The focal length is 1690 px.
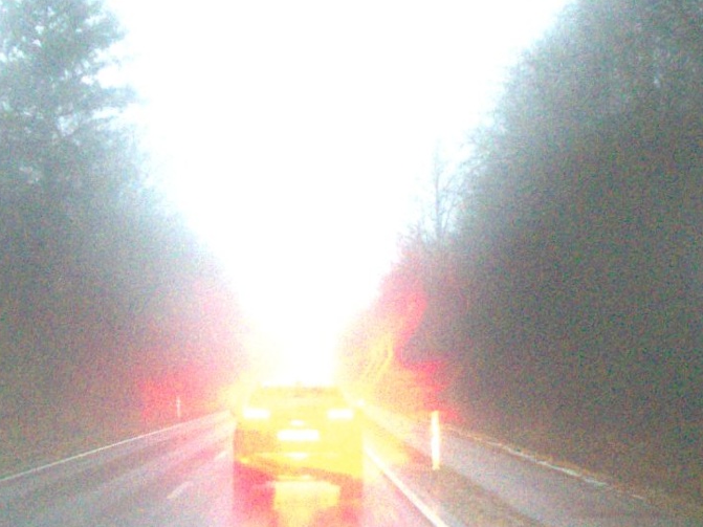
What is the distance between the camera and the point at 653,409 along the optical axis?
4478cm

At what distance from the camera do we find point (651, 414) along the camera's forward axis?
4462 centimetres

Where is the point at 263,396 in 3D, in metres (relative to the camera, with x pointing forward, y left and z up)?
(21.61, 1.13, -1.63)

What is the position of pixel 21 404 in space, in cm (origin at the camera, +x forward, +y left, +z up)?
(3211, 630, -257)

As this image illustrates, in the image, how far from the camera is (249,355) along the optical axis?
2159 cm

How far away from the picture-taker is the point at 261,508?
70.0 feet

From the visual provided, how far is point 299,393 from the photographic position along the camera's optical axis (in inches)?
853

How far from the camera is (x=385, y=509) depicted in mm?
21412

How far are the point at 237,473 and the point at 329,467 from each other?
1178mm

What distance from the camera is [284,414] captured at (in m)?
21.5

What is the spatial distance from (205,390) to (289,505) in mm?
1769

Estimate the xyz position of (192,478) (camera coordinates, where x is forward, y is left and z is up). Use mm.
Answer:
(21353, 2020, -2594)

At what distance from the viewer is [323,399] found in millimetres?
21609

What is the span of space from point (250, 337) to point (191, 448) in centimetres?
157

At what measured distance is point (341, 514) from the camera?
70.3ft
